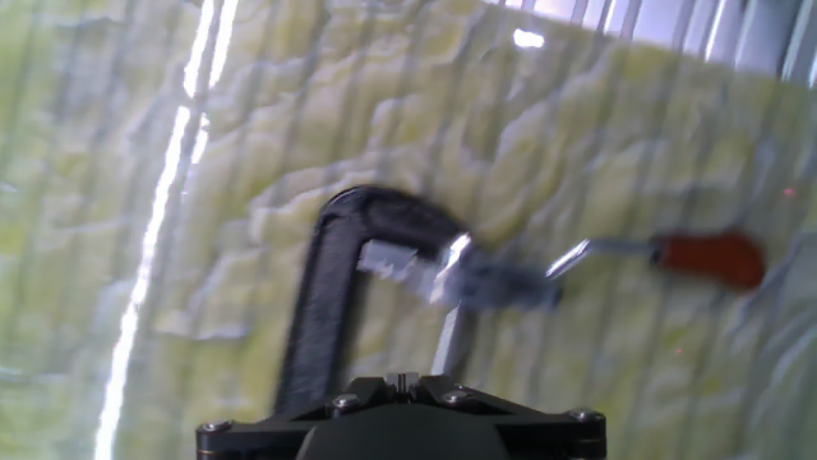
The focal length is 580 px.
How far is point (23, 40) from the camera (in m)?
0.48
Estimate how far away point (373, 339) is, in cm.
46.5
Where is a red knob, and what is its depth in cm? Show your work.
Position in the image: (721, 256)
Endpoints: (656, 236), (764, 267)
Apparent span = √((764 - 656)² + (267 - 236)²) = 112 px
Physical span ≈ 7.6 cm
Distance = focal length · physical span / apparent span = 580 · 7.6 / 112 = 39.4 cm
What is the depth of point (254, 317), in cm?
47.3
